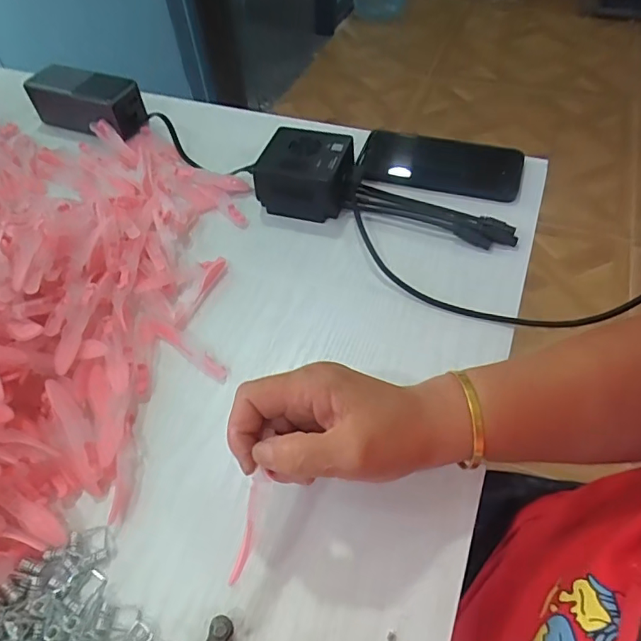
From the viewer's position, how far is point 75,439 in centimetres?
31.7

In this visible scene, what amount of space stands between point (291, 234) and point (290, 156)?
70 mm

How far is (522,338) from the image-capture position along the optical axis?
1.208 feet

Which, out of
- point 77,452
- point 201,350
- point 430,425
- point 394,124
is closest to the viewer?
point 430,425

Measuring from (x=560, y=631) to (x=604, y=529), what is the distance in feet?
0.254

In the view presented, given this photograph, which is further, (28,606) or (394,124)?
(394,124)

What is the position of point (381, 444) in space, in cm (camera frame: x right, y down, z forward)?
(3.0, 6.0, 24.0)

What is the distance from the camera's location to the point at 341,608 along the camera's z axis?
27.0 centimetres

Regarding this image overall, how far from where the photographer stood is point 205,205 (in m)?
0.482

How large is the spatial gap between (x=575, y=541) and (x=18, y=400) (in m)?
0.386

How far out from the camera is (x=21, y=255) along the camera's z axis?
1.231 ft

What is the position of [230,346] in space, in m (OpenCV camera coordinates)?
(-0.069, 0.020, 0.380)

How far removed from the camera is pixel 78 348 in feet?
1.173

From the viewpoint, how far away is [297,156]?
449mm

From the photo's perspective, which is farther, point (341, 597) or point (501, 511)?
point (501, 511)

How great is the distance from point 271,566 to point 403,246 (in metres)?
0.289

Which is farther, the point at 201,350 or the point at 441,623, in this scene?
the point at 201,350

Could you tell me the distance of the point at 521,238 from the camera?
17.16 inches

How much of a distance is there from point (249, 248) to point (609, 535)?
343 mm

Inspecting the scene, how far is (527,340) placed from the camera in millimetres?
367

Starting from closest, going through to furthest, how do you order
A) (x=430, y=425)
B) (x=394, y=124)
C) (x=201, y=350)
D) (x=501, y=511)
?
(x=430, y=425), (x=201, y=350), (x=501, y=511), (x=394, y=124)

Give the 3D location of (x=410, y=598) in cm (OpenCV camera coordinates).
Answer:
(4.9, 15.2, 27.1)

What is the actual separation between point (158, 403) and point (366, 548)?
17.7 cm
